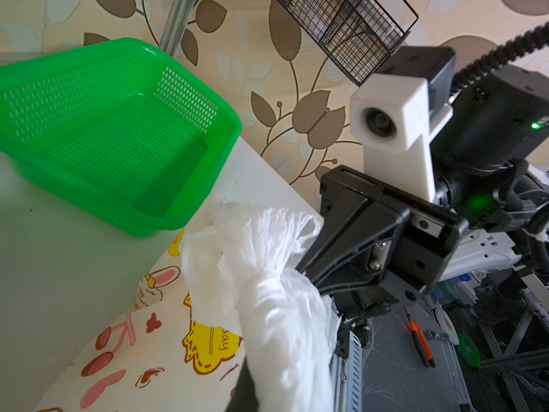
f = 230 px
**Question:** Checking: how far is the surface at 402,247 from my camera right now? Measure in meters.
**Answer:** 0.173

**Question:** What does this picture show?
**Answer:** A black robotic gripper with a small white-housed camera is beside a bunched white bag or sheet, near a green basket on a white surface, with leaf-patterned wallpaper behind.

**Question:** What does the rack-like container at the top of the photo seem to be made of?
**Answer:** It seems to be made of dark metal wire.

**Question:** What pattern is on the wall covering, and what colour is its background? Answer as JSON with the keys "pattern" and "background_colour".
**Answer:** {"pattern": "leaves on curving stems", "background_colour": "cream"}

